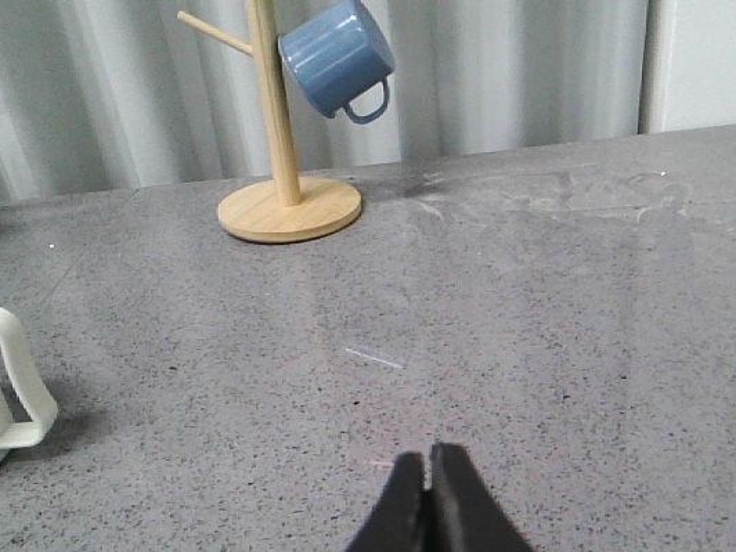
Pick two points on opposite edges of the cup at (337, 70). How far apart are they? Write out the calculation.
Real size ~ 7.8 cm
Edge pixels: (303, 91), (386, 43)
Size in pixels = sqrt((386 - 303)**2 + (91 - 43)**2) = 96 px
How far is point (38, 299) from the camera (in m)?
0.507
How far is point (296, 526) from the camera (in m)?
0.293
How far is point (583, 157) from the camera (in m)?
0.693
